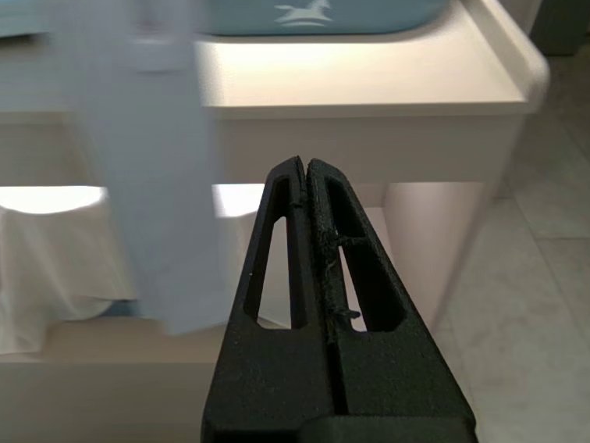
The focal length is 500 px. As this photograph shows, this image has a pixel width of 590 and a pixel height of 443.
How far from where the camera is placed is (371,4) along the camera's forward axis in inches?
20.53

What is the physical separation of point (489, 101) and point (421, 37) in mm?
128

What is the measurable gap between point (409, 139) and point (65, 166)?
1.102 ft

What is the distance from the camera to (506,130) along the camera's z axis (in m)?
0.492

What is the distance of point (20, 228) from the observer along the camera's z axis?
721 millimetres

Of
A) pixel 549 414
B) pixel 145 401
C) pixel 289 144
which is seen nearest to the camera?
pixel 289 144

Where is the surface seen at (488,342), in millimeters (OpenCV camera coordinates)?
(474, 298, 1306)

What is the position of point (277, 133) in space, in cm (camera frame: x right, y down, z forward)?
(-1.8, -8.1, 47.5)

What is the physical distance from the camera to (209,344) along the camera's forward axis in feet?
2.731

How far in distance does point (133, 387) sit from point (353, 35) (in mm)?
680

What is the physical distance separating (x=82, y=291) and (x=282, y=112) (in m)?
0.513

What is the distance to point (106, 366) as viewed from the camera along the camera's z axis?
823 mm

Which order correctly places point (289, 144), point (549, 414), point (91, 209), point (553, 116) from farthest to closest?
point (553, 116) → point (549, 414) → point (91, 209) → point (289, 144)

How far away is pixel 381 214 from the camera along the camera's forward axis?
1.044 m

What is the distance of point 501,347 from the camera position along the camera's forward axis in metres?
1.302

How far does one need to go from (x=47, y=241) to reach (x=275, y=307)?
13.67 inches

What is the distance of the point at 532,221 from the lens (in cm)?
157.5

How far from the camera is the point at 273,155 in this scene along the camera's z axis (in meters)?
0.495

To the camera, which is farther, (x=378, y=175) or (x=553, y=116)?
(x=553, y=116)

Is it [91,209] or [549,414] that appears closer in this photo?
[91,209]

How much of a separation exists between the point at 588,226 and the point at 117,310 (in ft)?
4.523

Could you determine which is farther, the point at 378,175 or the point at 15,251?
the point at 15,251

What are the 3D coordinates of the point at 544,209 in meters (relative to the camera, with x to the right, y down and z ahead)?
(0.753, -0.037, 1.606)
